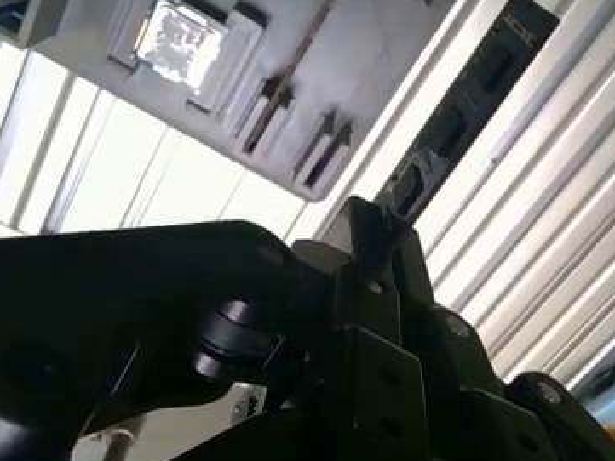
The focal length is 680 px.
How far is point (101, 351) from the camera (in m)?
0.08
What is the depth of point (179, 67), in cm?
32.9
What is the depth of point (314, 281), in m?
0.12
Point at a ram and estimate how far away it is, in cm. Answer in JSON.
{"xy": [471, 106], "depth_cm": 13.4}
